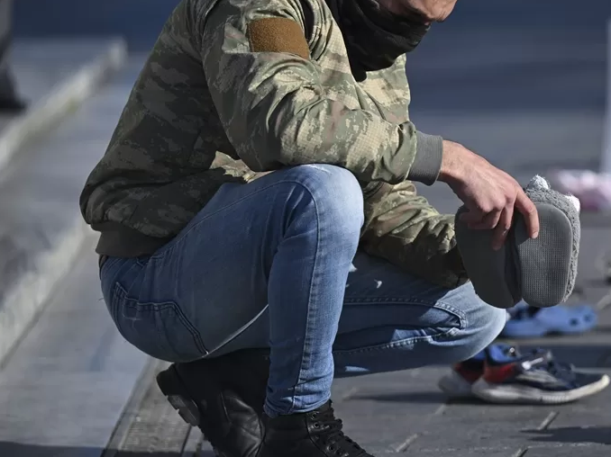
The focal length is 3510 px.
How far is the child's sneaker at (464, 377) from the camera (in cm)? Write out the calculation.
Edges: (441, 392), (485, 352)
Physical size parallel to the image plane ≈ 16.8 cm
Apparent size = √((485 − 441)² + (392 − 352)²) = 59 px
Distance from the camera = focal length × physical size ÷ apparent size = 3510 × 16.8 ÷ 59 = 999.5 cm
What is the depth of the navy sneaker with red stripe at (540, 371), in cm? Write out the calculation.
Edges: (482, 371), (607, 386)
Physical size parallel to the image plane ≈ 35.2 cm
Apparent size = √((607 − 482)² + (386 − 371)²) = 126 px
Distance from the camera = focal length × physical size ÷ apparent size = 3510 × 35.2 ÷ 126 = 980.6 cm
